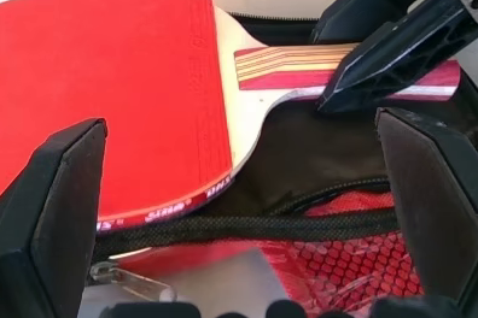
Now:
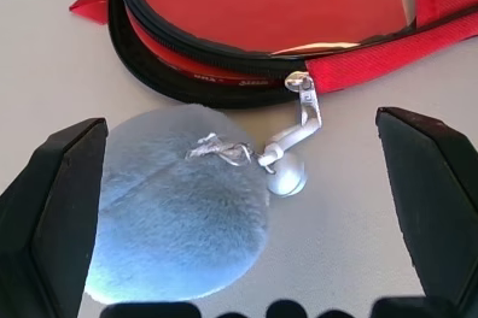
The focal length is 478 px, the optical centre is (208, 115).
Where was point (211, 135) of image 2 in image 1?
out of view
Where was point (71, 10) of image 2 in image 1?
hidden
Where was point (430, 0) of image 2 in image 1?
hidden
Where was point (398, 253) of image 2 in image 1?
out of view
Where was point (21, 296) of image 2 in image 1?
on the gripper
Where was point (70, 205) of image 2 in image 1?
on the gripper
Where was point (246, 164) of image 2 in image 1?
out of view
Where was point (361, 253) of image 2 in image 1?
out of view
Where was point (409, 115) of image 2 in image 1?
on the gripper
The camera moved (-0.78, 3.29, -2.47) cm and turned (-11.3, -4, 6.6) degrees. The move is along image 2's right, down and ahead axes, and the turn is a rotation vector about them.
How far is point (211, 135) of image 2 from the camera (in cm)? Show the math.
In image 1: out of view, so can't triangulate
Depth by eye ≈ 18.6 cm
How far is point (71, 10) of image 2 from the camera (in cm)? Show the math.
In image 1: hidden, so can't triangulate
Depth by eye ≈ 28.6 cm
